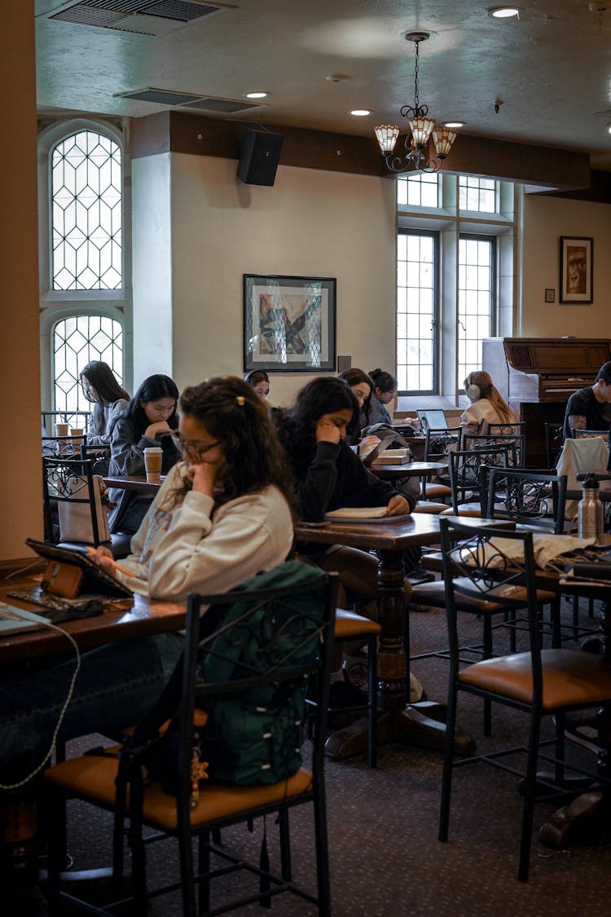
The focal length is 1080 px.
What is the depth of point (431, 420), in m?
10.312
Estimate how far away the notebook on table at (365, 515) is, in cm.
395.3
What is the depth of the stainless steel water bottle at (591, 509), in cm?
357.4
